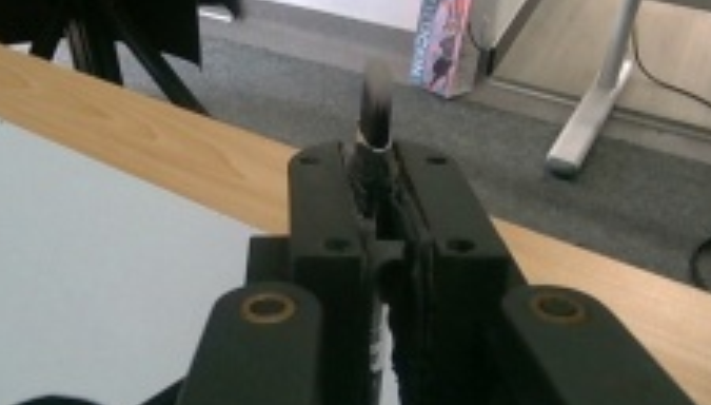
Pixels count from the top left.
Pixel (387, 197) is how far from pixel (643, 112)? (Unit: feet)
5.6
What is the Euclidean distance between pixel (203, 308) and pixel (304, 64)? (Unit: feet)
5.0
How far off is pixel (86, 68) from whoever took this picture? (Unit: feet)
5.1
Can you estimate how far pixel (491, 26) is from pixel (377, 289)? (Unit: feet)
5.4
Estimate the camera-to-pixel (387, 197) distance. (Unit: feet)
0.3
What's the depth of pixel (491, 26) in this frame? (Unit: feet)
5.4
